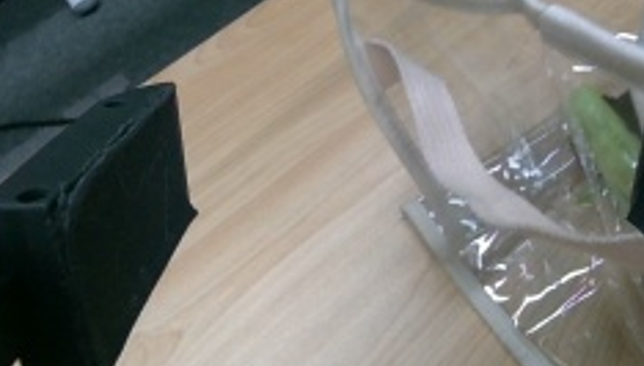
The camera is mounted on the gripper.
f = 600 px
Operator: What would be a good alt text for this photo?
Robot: A clear plastic bag with pale trim sits on a wooden surface, with a black object to the left.
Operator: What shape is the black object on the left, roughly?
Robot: Boxy, with flat sides
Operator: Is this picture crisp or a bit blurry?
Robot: A bit blurry
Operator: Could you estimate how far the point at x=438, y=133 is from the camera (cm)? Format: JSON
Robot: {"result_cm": 22.2}
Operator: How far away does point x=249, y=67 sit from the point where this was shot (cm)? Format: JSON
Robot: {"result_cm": 42.9}
